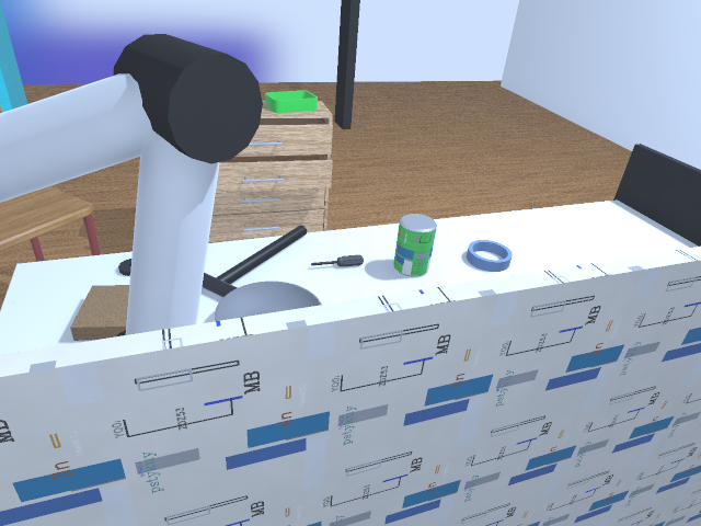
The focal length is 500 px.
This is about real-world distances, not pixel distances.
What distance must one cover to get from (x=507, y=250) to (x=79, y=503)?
0.93m

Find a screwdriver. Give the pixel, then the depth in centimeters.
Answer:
[344, 261], 102.6 centimeters

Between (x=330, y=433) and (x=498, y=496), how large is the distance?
0.28 meters

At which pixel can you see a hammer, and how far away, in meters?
[251, 263], 0.986 meters

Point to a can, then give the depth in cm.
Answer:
[414, 244], 98.2 cm

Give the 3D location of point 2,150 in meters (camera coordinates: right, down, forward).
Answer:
(-0.315, -0.102, 0.457)

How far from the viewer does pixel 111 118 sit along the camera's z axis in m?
0.46

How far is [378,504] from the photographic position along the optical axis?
1.637 ft

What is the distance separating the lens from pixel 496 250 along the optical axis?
1.12 meters

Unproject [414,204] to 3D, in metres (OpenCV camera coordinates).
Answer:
(0.374, -0.342, 2.943)

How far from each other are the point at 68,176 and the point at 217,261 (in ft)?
1.76

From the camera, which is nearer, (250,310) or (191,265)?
(191,265)

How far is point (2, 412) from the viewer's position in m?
0.30

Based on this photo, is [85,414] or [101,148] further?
[101,148]

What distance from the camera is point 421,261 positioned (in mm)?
1004

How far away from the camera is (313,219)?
222.1 centimetres

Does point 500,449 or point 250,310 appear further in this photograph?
point 250,310

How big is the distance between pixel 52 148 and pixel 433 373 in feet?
1.30

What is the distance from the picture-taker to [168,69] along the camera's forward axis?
43.2cm

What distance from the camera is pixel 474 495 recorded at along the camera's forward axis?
21.99 inches
